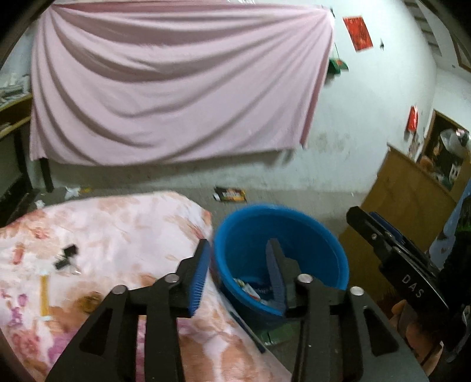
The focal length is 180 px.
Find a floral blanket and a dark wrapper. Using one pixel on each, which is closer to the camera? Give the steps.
Floral blanket: at (118, 229), depth: about 21.7 cm
Dark wrapper: at (230, 194), depth: about 122.1 cm
Depths: 21.7 < 122.1
Answer: floral blanket
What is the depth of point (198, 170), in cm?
113.7
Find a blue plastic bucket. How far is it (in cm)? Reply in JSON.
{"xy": [309, 235], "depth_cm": 39.4}
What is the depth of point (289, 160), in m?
1.295
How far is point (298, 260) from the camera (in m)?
0.418
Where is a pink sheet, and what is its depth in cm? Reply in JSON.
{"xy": [177, 88], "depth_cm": 75.1}
